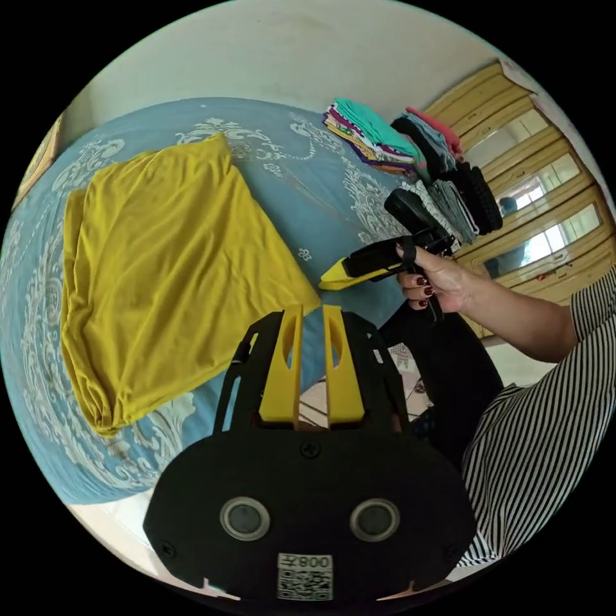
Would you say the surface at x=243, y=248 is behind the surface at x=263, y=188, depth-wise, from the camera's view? no
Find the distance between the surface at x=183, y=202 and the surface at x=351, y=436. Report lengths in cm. approximately 49.5 cm
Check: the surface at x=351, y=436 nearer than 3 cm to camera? no
